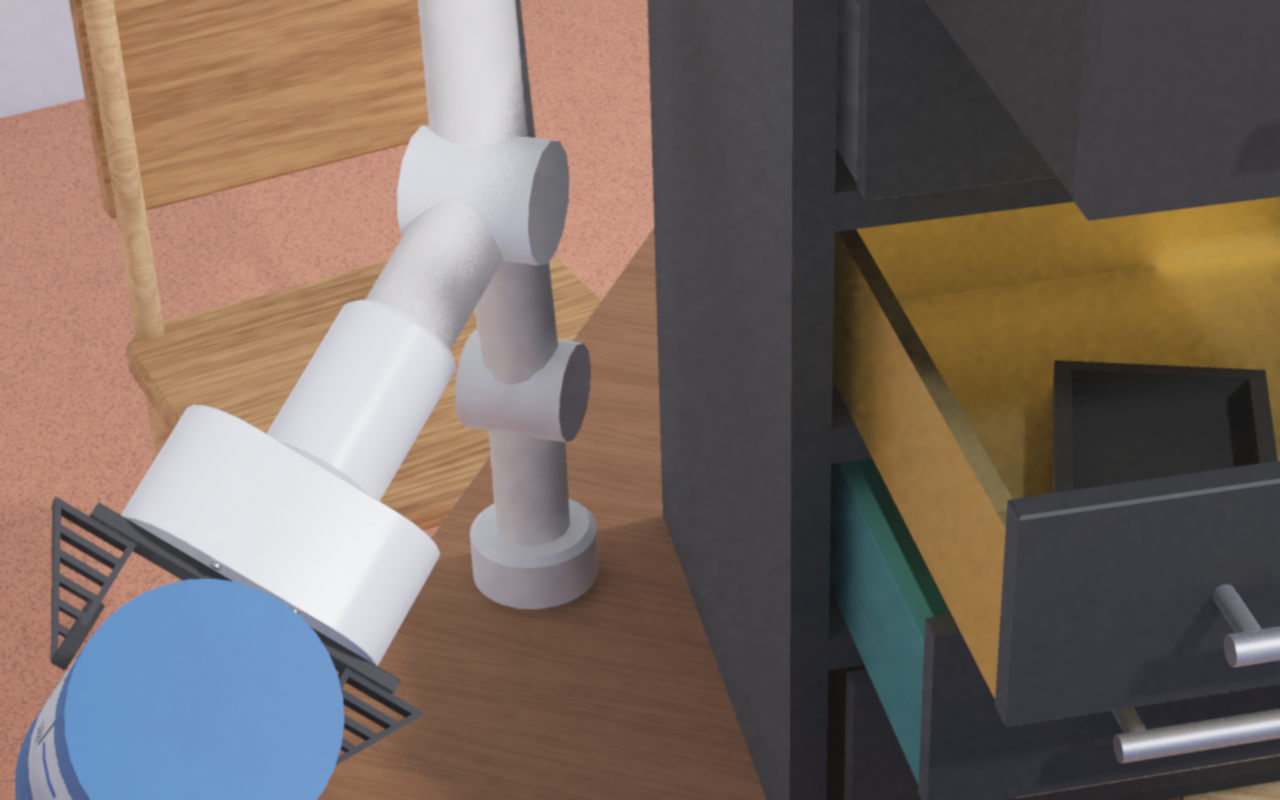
**Question:** camera to the point at x=1254, y=284 distance pls
I need it in cm. Digits only.
**Answer:** 111.5

**Question:** camera to the point at x=715, y=241 distance pls
I need it in cm. Digits only.
**Answer:** 113.5

**Question:** camera to the point at x=511, y=119 distance pls
I need it in cm. Digits only.
**Answer:** 101.0

**Question:** camera to the point at x=447, y=499 distance pls
I need it in cm. Digits only.
**Answer:** 214.6

